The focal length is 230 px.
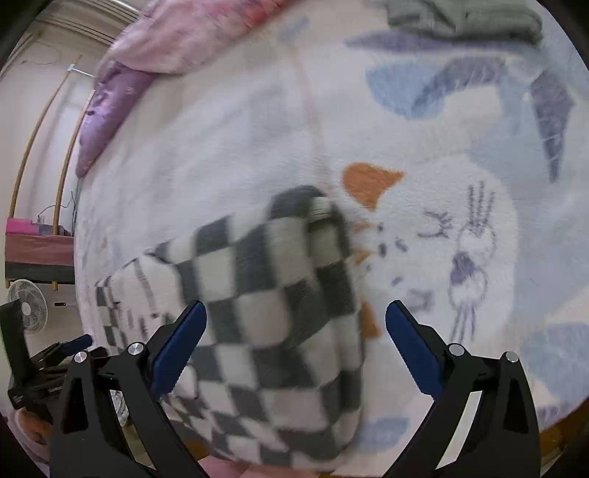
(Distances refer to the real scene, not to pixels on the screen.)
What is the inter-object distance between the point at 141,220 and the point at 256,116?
279 millimetres

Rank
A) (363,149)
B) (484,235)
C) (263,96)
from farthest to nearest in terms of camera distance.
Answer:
1. (263,96)
2. (363,149)
3. (484,235)

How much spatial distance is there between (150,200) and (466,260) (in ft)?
1.494

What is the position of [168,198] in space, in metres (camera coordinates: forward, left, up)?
(0.313, 0.200, 0.065)

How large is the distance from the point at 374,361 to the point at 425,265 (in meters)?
0.097

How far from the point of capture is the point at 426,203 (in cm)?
16.8

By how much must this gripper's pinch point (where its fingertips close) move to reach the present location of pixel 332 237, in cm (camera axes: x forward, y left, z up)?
(5.5, -2.9, 3.8)

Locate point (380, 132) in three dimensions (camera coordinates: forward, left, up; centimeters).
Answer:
(18.3, -7.8, 9.9)

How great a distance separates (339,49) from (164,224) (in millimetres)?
348

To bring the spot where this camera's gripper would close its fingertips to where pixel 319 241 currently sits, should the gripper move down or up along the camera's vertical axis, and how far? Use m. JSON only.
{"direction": "up", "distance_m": 0.035}

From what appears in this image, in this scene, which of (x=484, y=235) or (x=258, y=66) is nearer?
(x=484, y=235)

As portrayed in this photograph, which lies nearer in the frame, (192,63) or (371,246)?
(371,246)

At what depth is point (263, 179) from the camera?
233mm

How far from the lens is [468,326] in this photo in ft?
0.469

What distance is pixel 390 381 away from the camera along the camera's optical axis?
16.8 cm

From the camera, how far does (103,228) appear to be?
1.518 feet

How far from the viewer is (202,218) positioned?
264mm

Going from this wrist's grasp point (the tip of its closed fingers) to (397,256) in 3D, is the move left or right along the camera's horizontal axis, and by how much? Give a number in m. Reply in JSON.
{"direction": "right", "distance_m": 0.083}

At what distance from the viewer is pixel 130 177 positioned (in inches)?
16.24

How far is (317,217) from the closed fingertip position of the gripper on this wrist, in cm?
7.8

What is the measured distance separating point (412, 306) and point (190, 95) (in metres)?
0.493

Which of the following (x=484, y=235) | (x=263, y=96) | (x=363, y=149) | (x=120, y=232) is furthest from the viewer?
(x=120, y=232)

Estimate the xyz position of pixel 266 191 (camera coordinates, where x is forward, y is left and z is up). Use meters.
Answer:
(0.230, 0.031, 0.050)

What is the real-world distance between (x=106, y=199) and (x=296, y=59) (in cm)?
62.1

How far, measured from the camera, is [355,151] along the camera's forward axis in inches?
7.68

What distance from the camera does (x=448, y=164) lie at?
0.159 m

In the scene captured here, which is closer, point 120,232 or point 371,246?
point 371,246
